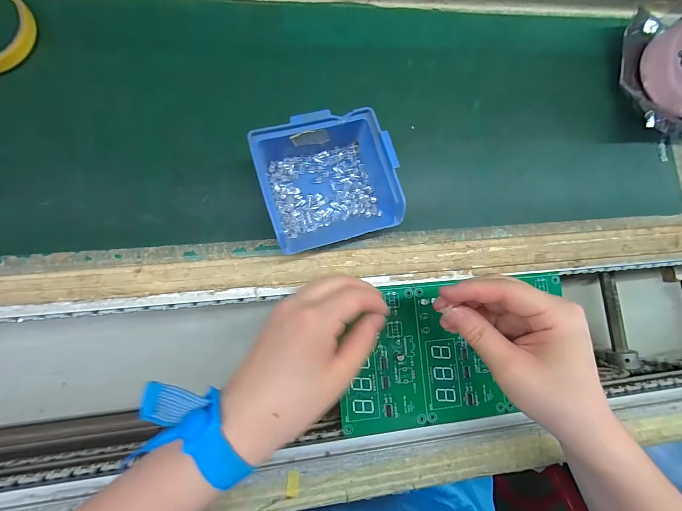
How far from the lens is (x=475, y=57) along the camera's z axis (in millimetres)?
308

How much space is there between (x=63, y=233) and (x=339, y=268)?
21.9 centimetres

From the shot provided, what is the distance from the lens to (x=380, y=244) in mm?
271

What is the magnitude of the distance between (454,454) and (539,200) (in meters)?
0.252

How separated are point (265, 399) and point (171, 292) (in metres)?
0.132

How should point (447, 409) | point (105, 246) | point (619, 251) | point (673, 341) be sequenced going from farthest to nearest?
point (673, 341) → point (619, 251) → point (447, 409) → point (105, 246)

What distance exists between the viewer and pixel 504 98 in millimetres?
307

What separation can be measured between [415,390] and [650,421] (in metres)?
0.230

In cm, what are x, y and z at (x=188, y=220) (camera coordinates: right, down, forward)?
(-12.9, -3.0, 25.5)

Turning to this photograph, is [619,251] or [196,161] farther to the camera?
[619,251]

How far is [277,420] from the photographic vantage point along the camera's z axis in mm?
171

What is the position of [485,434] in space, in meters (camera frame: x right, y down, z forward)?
(0.128, 0.159, 0.267)

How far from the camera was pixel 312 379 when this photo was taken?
17.9cm

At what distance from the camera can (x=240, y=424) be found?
172 millimetres

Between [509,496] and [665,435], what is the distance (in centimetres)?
84.6

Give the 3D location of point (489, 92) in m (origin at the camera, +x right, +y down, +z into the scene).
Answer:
(0.150, -0.165, 0.305)

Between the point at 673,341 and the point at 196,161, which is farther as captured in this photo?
the point at 673,341

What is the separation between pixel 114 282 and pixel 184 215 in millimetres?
75

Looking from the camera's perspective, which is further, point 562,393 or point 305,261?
point 305,261

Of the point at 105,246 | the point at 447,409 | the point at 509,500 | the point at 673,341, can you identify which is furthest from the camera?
the point at 509,500

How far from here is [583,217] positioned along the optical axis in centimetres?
30.4

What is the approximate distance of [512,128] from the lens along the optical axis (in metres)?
0.306

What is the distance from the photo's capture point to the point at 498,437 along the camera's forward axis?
0.267m
